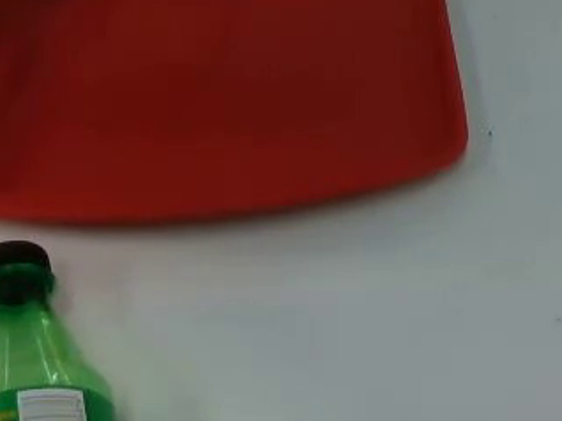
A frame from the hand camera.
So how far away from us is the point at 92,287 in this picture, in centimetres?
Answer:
It's 49.4 centimetres away.
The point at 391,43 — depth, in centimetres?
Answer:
About 57.3 centimetres from the camera.
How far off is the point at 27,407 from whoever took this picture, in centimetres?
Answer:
About 39.7 centimetres.
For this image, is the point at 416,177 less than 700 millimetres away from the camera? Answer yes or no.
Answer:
Yes
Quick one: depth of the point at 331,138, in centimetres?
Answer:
Around 53.3 centimetres.
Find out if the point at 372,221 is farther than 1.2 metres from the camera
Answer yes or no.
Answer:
No
